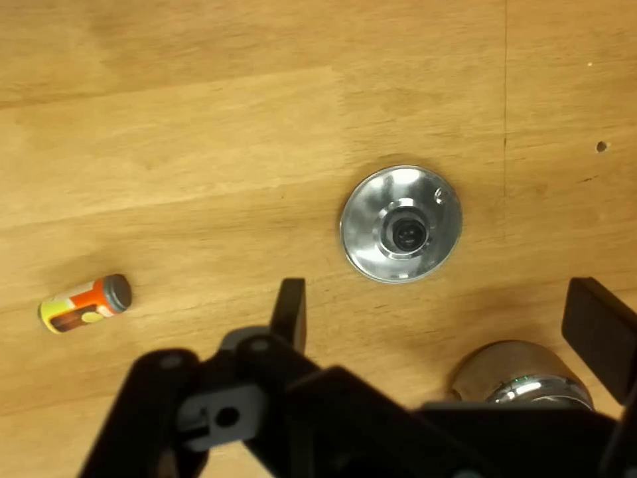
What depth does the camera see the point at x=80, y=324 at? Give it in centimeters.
37.4 cm
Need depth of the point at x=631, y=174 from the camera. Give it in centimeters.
38.0 cm
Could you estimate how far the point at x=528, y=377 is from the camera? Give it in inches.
14.7 in
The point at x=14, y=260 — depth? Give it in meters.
0.379 m
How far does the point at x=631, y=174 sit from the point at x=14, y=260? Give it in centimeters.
48.4 cm
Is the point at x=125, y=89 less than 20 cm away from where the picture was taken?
no
